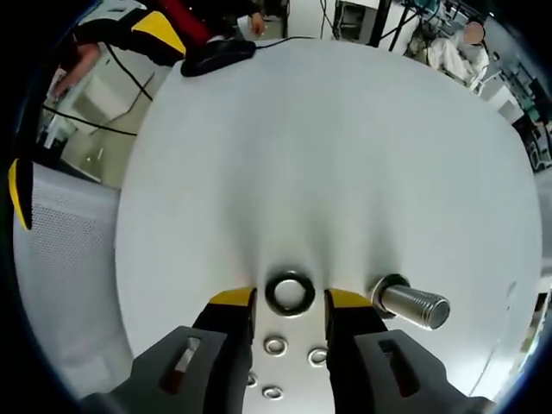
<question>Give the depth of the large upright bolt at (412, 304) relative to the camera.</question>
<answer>approximately 68 millimetres</answer>
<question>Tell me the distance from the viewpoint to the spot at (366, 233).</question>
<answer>approximately 131 millimetres</answer>
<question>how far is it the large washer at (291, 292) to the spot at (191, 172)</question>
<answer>approximately 132 millimetres</answer>
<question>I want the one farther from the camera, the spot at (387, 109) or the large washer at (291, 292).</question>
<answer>the spot at (387, 109)</answer>
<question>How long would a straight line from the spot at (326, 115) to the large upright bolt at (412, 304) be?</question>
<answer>approximately 169 millimetres</answer>
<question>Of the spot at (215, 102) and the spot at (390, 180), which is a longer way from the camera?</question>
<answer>the spot at (215, 102)</answer>
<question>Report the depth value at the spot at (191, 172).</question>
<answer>approximately 150 millimetres</answer>
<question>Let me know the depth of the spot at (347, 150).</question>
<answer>approximately 147 millimetres</answer>
